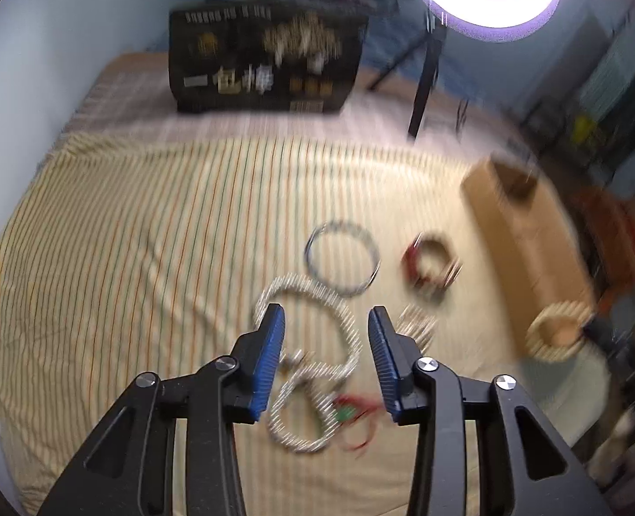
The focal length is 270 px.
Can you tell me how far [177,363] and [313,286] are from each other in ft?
0.433

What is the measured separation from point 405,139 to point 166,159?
33.0 cm

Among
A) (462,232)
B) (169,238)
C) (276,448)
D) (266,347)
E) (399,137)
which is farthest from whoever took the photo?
(399,137)

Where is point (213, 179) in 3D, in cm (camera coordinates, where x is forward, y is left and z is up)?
(25.2, 10.6, 7.8)

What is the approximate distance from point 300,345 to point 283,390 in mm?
39

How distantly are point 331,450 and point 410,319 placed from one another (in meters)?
0.138

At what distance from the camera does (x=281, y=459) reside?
166 millimetres

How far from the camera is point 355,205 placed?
0.923ft

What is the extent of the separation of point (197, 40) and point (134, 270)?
0.842 ft

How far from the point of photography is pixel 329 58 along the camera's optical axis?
10.66 inches

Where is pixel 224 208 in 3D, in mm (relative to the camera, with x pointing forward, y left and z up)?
(243, 89, 46)

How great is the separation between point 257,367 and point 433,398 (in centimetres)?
5.3

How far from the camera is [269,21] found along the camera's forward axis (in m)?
0.214

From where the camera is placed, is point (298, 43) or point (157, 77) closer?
point (298, 43)

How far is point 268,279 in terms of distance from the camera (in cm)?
22.5

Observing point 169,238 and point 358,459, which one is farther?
point 169,238

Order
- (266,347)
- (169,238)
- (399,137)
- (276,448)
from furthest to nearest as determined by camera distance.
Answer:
(399,137), (169,238), (276,448), (266,347)

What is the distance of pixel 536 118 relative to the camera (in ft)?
5.133

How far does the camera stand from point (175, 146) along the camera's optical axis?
257 mm

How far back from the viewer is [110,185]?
21.8cm

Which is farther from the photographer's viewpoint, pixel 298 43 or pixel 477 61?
pixel 477 61

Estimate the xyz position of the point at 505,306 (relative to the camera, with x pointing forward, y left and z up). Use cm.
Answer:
(26.6, -22.4, -6.2)

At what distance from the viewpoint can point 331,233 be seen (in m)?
0.260
